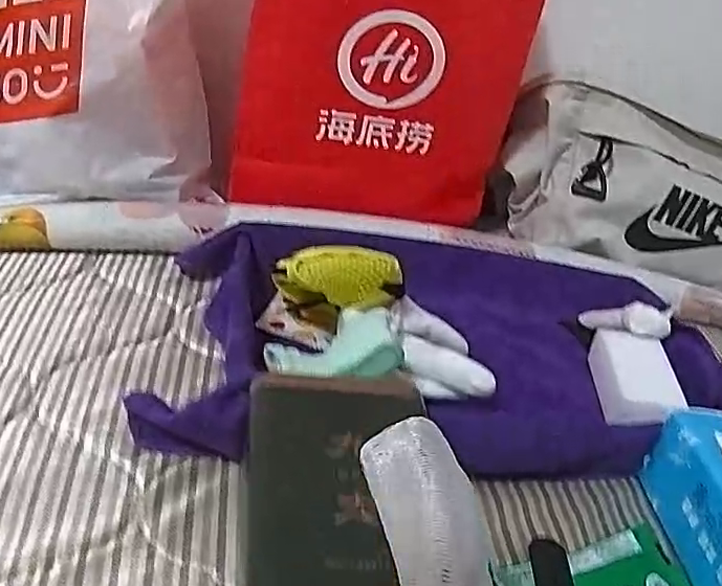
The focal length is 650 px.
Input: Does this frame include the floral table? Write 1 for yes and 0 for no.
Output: 0
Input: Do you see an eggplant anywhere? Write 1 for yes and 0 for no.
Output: 0
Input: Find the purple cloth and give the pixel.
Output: (527, 367)
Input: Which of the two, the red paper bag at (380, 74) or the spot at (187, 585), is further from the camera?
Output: red paper bag at (380, 74)
